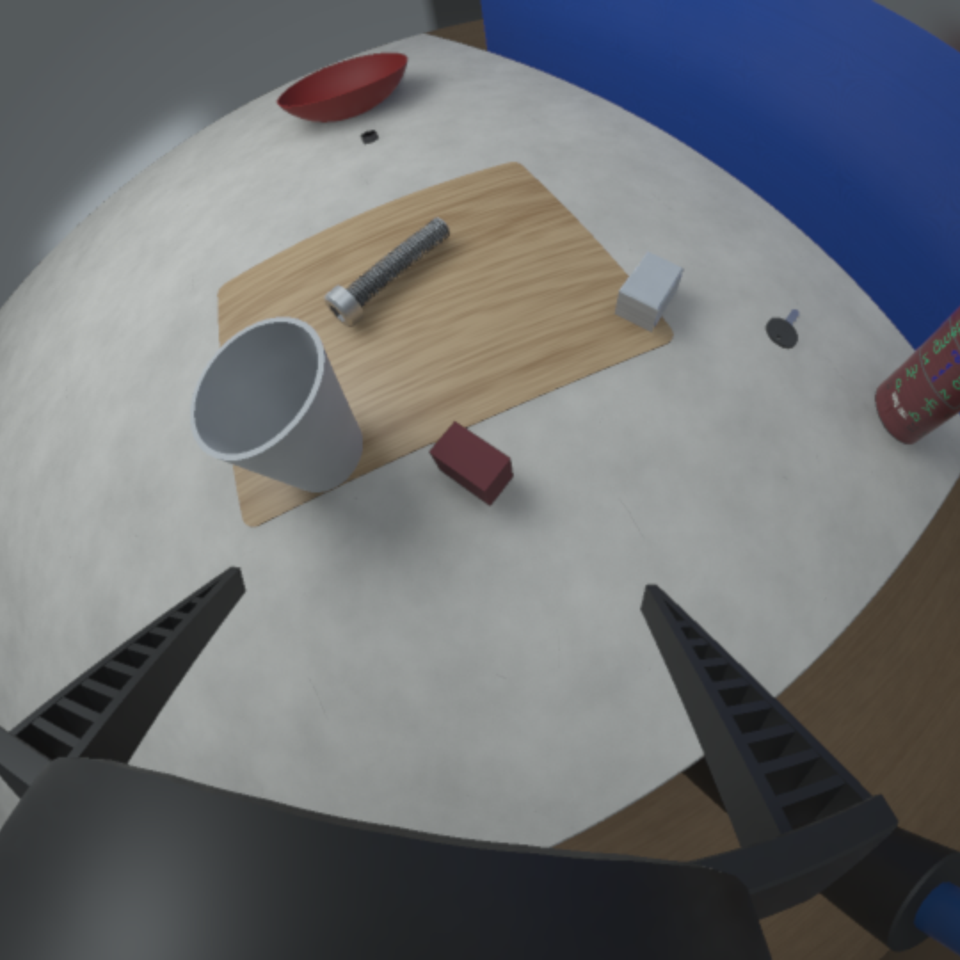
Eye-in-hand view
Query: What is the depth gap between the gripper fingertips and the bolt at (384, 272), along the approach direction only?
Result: The bolt at (384, 272) is 24.5cm ahead.
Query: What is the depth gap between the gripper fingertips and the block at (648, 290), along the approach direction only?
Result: The block at (648, 290) is 20.3cm ahead.
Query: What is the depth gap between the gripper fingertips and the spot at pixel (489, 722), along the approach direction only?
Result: The spot at pixel (489, 722) is 7.6cm ahead.
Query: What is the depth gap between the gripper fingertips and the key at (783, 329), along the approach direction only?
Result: The key at (783, 329) is 20.8cm ahead.
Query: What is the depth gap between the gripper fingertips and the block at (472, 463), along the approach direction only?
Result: The block at (472, 463) is 13.9cm ahead.
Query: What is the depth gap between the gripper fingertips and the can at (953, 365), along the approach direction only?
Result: The can at (953, 365) is 8.8cm ahead.
